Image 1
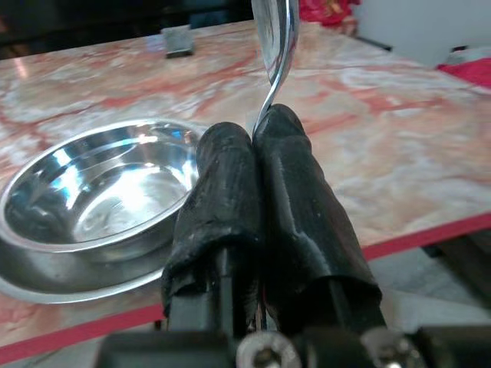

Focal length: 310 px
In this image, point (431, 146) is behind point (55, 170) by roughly 0.054 metres.
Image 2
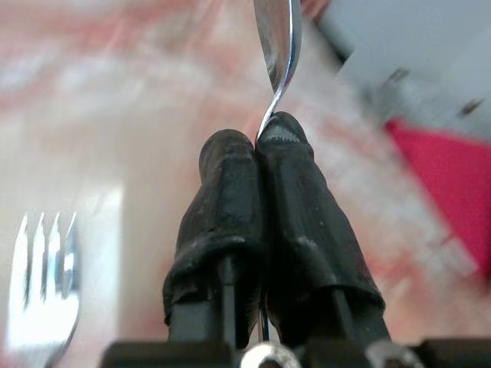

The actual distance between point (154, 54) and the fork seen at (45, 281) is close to 0.224 metres.
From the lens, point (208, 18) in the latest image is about 0.394 metres away.
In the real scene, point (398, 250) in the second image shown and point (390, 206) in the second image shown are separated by 0.047 metres, point to point.
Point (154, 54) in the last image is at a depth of 0.290 metres.
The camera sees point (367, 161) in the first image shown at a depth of 0.301 metres.
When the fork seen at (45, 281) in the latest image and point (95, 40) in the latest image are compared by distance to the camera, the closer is the fork seen at (45, 281) in the latest image.
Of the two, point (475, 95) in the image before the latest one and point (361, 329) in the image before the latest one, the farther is point (475, 95) in the image before the latest one.
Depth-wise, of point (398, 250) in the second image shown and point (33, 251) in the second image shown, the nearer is point (33, 251) in the second image shown.
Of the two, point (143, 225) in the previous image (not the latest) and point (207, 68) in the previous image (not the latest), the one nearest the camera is point (143, 225) in the previous image (not the latest).
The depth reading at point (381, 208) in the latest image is 0.261 metres.
